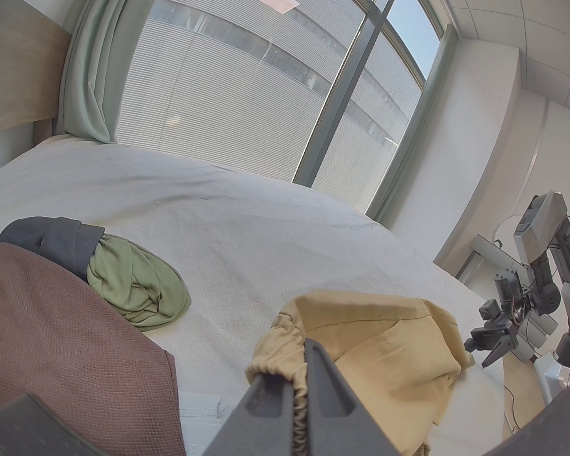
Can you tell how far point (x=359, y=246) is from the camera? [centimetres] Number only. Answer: 66.9
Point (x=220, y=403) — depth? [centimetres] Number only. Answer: 13.2
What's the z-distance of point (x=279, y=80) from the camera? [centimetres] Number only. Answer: 112.6
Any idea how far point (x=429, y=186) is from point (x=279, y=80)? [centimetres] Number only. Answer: 170.1
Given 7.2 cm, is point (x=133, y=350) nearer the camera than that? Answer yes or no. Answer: No
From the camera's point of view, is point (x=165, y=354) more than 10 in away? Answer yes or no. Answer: No
